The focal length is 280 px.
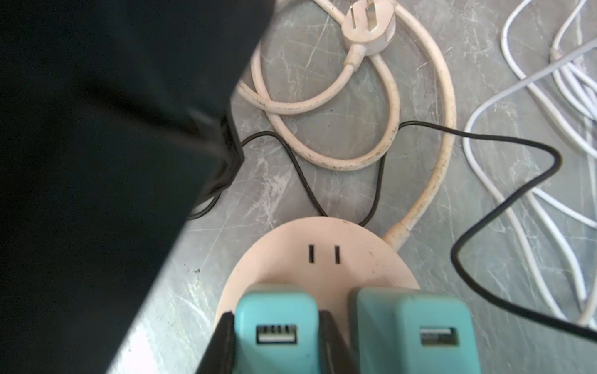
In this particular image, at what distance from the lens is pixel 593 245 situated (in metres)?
0.21

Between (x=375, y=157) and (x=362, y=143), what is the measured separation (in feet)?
0.06

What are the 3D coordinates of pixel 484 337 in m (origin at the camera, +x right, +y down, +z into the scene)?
(0.107, 0.081, 0.181)

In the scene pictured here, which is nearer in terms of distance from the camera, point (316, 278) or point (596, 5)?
point (316, 278)

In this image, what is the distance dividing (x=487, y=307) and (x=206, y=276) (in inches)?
6.65

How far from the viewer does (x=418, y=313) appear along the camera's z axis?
97 millimetres

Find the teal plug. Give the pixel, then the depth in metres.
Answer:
(277, 360), 0.081 metres

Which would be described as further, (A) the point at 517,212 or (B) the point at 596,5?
(B) the point at 596,5

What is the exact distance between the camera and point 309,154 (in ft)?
0.60

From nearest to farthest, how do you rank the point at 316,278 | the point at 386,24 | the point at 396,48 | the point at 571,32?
1. the point at 316,278
2. the point at 386,24
3. the point at 396,48
4. the point at 571,32

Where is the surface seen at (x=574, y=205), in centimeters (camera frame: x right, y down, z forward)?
(18.9, 1.0, 21.1)

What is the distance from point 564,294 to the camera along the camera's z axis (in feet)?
0.64

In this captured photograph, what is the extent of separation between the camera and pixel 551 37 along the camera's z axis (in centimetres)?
24.8

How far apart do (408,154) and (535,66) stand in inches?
5.56

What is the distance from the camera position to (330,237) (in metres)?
0.13

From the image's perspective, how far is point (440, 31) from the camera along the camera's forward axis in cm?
23.2

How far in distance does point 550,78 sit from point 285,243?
10.09 inches

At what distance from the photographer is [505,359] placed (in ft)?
0.59
